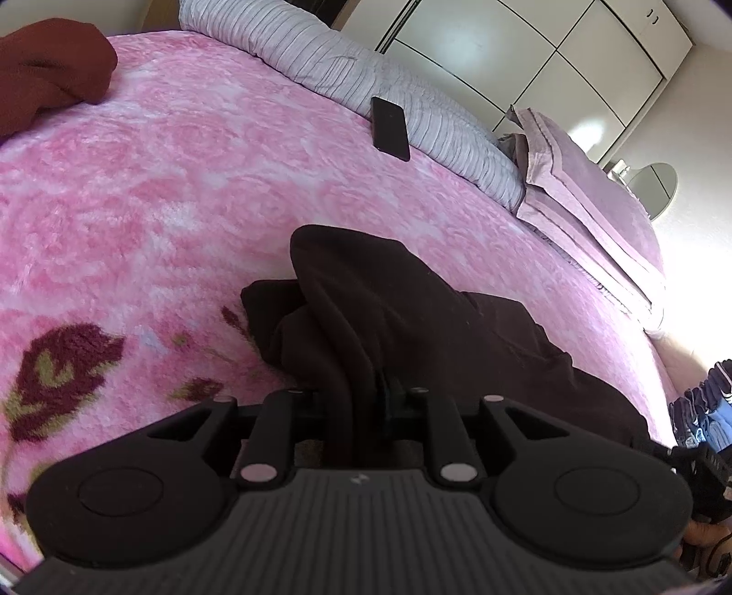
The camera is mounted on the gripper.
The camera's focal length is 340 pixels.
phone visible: yes
